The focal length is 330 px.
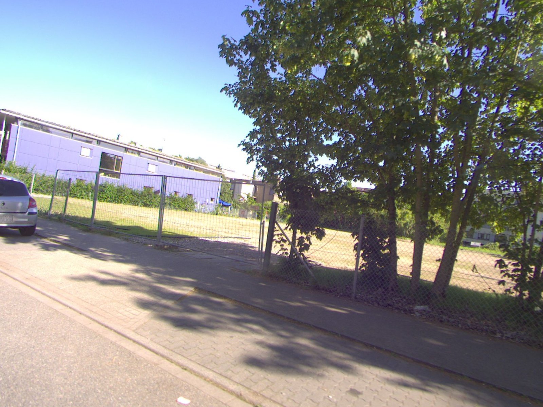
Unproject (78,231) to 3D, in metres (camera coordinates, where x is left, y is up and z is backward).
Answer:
(6.44, -0.91, -11.44)

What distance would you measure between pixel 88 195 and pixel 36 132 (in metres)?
10.9

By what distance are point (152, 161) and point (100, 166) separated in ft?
21.7

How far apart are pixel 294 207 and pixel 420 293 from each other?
10.3ft

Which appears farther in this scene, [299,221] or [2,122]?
[2,122]

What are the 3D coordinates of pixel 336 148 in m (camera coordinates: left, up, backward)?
(-1.63, 1.33, -8.36)

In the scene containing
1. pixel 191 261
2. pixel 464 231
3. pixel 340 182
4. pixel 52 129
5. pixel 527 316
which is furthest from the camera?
pixel 52 129

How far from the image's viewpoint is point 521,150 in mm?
6225

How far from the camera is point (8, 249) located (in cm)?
733

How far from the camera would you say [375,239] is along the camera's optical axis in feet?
22.1

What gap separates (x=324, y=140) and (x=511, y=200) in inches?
181

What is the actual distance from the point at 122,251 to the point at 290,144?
495 cm

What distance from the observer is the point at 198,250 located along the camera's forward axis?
10409 mm

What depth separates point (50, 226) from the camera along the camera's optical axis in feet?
37.8

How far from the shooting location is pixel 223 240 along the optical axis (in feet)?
45.1

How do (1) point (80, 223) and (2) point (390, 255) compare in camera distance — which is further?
(1) point (80, 223)

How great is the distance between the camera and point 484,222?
854 cm

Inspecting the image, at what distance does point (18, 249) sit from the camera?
24.2ft

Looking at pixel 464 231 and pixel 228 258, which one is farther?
pixel 228 258

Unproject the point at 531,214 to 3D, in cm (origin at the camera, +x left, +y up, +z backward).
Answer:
(-438, -18, -547)

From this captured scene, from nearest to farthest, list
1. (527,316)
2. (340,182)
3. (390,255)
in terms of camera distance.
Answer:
(527,316)
(390,255)
(340,182)

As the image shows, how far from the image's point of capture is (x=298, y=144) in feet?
28.4

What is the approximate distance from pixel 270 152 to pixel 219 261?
313cm
